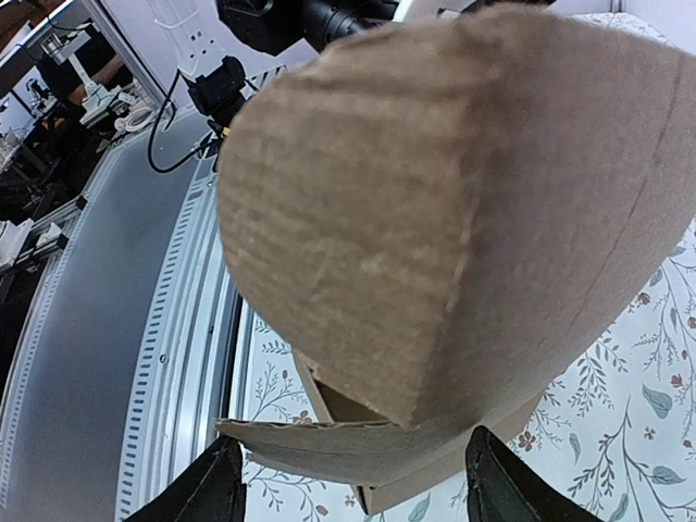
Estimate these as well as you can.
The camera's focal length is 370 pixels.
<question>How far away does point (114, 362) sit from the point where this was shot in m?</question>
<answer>0.409 m</answer>
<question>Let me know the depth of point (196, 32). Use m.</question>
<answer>0.391 m</answer>
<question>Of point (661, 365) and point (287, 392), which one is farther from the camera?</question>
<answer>point (287, 392)</answer>
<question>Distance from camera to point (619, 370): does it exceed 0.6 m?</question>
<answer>nope</answer>
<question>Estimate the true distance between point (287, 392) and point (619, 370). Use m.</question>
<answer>0.286 m</answer>
